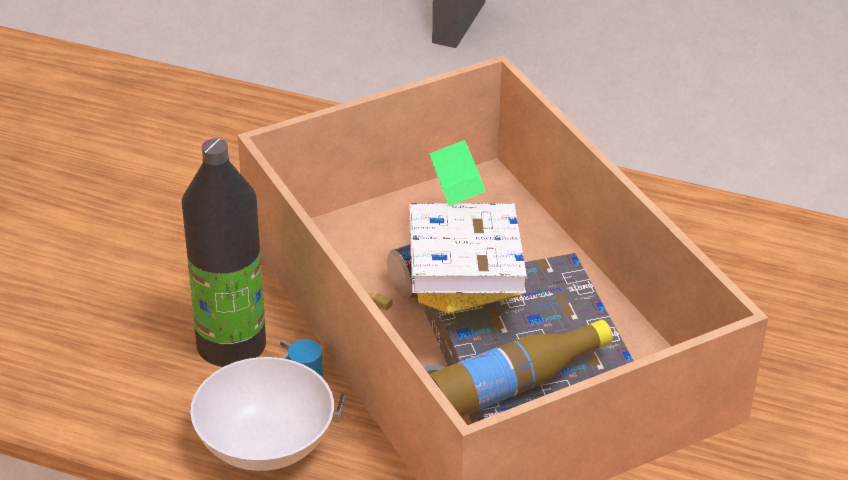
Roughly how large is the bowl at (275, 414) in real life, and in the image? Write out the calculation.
Real size ≈ 16.5 cm
Endpoints: (191, 414), (332, 414)
Size in the image = 332 − 191 = 141 px
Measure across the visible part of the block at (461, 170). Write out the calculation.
Real size ≈ 4.9 cm
Endpoints: (439, 179), (475, 165)
Size in the image = √((475 − 439)² + (179 − 165)²) = 39 px
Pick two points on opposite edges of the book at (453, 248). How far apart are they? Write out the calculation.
Real size ≈ 13.5 cm
Endpoints: (410, 248), (521, 248)
Size in the image = 521 − 410 = 111 px
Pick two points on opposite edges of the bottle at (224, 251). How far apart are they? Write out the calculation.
Real size ≈ 8.5 cm
Endpoints: (187, 254), (259, 249)
Size in the image = √((259 − 187)² + (254 − 249)²) = 72 px
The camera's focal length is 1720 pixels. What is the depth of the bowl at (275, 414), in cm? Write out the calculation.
Depth = focal length × real size ÷ size in the image = 1720 × 16.5 ÷ 141 = 201.3 cm
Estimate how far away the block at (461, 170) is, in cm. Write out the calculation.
Depth = focal length × real size ÷ size in the image = 1720 × 4.9 ÷ 39 = 216.1 cm
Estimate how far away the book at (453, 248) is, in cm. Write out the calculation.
Depth = focal length × real size ÷ size in the image = 1720 × 13.5 ÷ 111 = 209.2 cm
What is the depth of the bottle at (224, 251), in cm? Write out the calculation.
Depth = focal length × real size ÷ size in the image = 1720 × 8.5 ÷ 72 = 203.1 cm
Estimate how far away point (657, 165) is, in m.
3.983
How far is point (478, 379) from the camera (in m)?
1.977
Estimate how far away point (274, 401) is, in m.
2.082
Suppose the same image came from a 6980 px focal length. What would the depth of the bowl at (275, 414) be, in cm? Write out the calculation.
Depth = focal length × real size ÷ size in the image = 6980 × 16.5 ÷ 141 = 816.8 cm
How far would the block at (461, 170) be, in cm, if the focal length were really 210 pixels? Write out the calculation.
Depth = focal length × real size ÷ size in the image = 210 × 4.9 ÷ 39 = 26.4 cm
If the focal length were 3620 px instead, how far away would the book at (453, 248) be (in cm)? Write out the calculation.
Depth = focal length × real size ÷ size in the image = 3620 × 13.5 ÷ 111 = 440.3 cm
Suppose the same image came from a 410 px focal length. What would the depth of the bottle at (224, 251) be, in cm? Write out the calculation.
Depth = focal length × real size ÷ size in the image = 410 × 8.5 ÷ 72 = 48.4 cm
